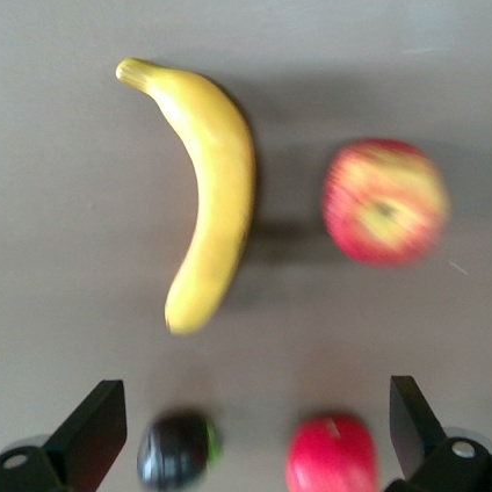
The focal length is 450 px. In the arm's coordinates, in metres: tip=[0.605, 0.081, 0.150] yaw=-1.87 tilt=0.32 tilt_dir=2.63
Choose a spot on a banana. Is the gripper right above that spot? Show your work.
Banana: pixel (211, 129)
Where the gripper would land: (289, 213)
Error right in the image ≈ -0.043 m
Error up in the image ≈ 0.066 m
Image right, in the arm's axes = (cos(yaw), sin(yaw)) = (cos(-1.87), sin(-1.87)) = (-0.295, -0.956)
Image up, in the arm's axes = (-sin(yaw), cos(yaw)) = (0.956, -0.295)
Move = error right * image right + error up * image up = -0.043 * (-0.295, -0.956) + 0.066 * (0.956, -0.295) = (0.076, 0.022) m
New position = tip + move = (0.605, 0.081) + (0.076, 0.022) = (0.681, 0.103) m
Distance to move = sqrt(0.076^2 + 0.022^2) = 0.079 m
Lined up (within 0.02 m)? 0.079 >= 0.02, so no
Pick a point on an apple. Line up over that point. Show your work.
Apple: pixel (386, 204)
Where the gripper would land: (289, 213)
Error right in the image ≈ 0.058 m
Error up in the image ≈ 0.029 m
Image right, in the arm's axes = (cos(yaw), sin(yaw)) = (cos(-1.87), sin(-1.87)) = (-0.295, -0.956)
Image up, in the arm's axes = (-sin(yaw), cos(yaw)) = (0.956, -0.295)
Move = error right * image right + error up * image up = 0.058 * (-0.295, -0.956) + 0.029 * (0.956, -0.295) = (0.011, -0.064) m
New position = tip + move = (0.605, 0.081) + (0.011, -0.064) = (0.616, 0.017) m
Distance to move = sqrt(0.011^2 + (-0.064)^2) = 0.065 m
Lined up to begin with (within 0.02 m)? 0.065 >= 0.02, so no
